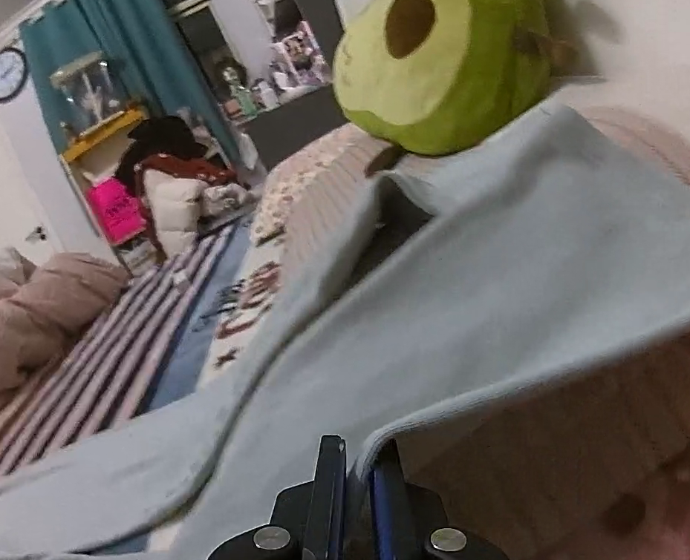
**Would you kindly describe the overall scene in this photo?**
This looks like a lived-in bedroom, seen at a tilt from a gripper's camera. A pale grey-blue piece of fabric is stretched across the foreground, with a green avocado plush behind it. Striped bedding, piled-up clothes and a teal curtain can be seen further back.

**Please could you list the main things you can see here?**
I can see a black gripper, pale grey-blue fabric, an avocado plush, striped bedding, a pink duvet-like bundle, a bright pink item, a pile of clothes, a teal curtain and a wall clock.

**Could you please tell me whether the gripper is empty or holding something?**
The gripper is holding the edge of a pale grey-blue piece of fabric.

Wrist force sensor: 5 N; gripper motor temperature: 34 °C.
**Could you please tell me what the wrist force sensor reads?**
It reads 5 N.

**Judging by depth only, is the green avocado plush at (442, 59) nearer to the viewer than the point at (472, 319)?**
nope

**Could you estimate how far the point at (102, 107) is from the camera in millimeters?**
2487

